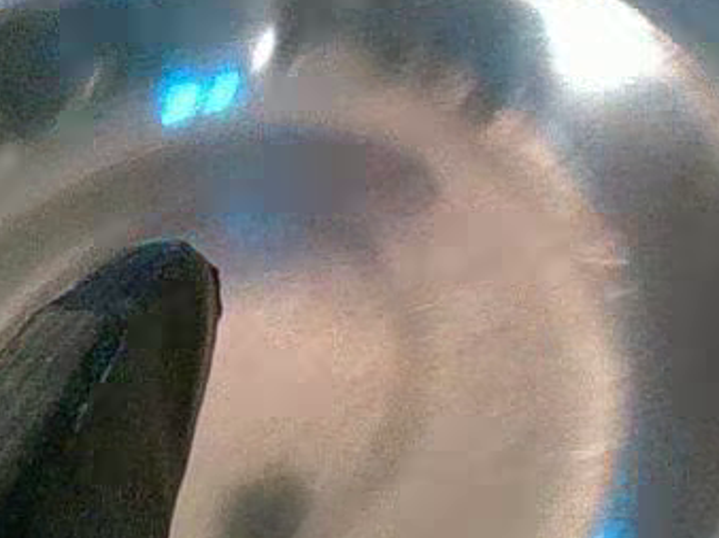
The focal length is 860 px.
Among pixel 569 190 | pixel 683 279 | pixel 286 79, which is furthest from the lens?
pixel 286 79

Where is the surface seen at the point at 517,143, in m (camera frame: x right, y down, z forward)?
(0.026, -0.021, 0.140)

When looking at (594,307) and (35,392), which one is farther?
(594,307)

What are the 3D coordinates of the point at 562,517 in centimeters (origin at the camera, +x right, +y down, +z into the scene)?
(2.4, 3.0, 10.3)

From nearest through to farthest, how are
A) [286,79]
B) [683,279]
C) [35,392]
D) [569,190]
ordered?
[35,392]
[683,279]
[569,190]
[286,79]

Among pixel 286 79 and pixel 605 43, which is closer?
pixel 605 43

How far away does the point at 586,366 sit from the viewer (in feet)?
0.378

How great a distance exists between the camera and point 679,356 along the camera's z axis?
10.4 cm

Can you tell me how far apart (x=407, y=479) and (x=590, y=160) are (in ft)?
0.179

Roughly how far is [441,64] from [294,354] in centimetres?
5.7

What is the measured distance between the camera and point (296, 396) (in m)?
0.127

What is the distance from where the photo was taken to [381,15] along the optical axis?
0.507ft

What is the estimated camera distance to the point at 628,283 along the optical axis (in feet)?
0.384

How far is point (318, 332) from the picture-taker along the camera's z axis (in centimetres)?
13.5

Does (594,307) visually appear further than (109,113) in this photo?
No

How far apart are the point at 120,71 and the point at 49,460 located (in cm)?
12.7

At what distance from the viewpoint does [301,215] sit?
15.3 cm

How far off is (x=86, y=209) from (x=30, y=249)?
0.039ft

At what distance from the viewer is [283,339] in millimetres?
136

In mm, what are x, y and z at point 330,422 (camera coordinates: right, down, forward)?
(-4, 21, 123)

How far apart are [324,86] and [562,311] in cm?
6.9

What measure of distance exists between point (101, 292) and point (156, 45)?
0.104 meters

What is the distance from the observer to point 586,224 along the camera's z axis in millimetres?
127
